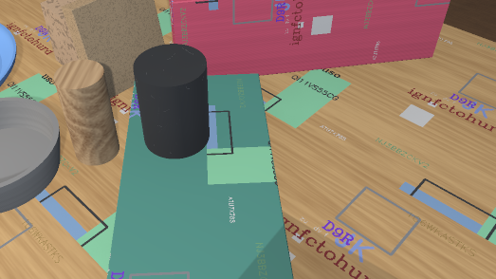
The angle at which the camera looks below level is 44 degrees.
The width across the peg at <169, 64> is 4.5 cm.
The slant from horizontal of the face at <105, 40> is 78 degrees.
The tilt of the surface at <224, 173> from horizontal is 0 degrees.
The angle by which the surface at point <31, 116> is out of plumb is 11 degrees.
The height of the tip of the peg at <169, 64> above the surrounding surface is 5.9 cm.
